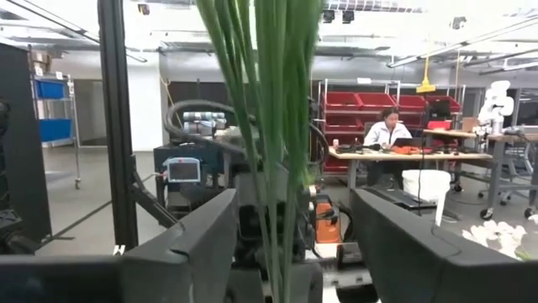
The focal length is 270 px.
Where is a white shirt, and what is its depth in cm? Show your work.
Pixel: (380, 135)
Edge pixels: (367, 133), (409, 133)
Apparent size = 409 - 367 = 42 px
Physical size ~ 49.3 cm
Distance = focal length * physical size / apparent size = 270 * 49.3 / 42 = 316.9 cm
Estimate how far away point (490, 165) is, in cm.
305.2
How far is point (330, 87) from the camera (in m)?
4.338
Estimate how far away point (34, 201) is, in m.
2.373
